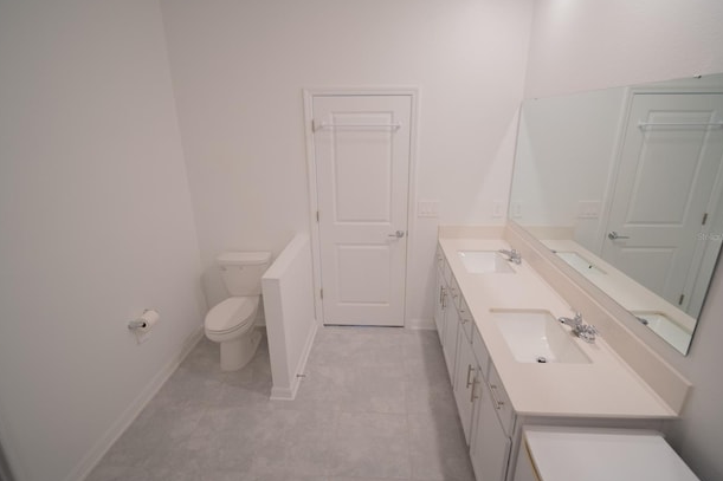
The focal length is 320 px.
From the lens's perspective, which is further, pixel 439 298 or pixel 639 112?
pixel 439 298

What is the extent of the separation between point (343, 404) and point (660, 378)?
5.45 ft

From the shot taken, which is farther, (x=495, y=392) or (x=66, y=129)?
(x=66, y=129)

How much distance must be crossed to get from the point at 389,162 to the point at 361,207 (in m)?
0.43

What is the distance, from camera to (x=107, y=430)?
186cm

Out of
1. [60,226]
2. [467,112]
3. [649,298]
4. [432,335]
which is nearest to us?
[649,298]

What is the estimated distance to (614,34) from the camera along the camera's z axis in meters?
1.44

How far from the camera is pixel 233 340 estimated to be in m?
2.42

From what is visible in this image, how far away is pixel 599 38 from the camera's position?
1.55m

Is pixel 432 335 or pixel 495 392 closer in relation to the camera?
pixel 495 392

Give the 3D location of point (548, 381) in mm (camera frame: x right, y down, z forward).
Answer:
(692, 521, 1186)

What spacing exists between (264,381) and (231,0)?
275cm

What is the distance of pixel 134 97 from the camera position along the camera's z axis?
6.81 feet

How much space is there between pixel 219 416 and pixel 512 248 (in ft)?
7.84

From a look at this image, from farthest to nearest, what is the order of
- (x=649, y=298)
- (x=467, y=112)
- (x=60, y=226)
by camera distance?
(x=467, y=112)
(x=60, y=226)
(x=649, y=298)

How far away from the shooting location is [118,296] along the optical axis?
1956mm

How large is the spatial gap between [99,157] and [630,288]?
9.04 ft

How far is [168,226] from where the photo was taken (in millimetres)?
2435

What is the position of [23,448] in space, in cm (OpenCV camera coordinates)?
(-151, 93, 143)

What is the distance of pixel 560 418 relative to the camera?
3.54 feet

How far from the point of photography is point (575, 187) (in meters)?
1.75

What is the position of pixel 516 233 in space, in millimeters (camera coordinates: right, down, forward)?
(1194, -56, 2455)

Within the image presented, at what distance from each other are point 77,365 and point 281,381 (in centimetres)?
111
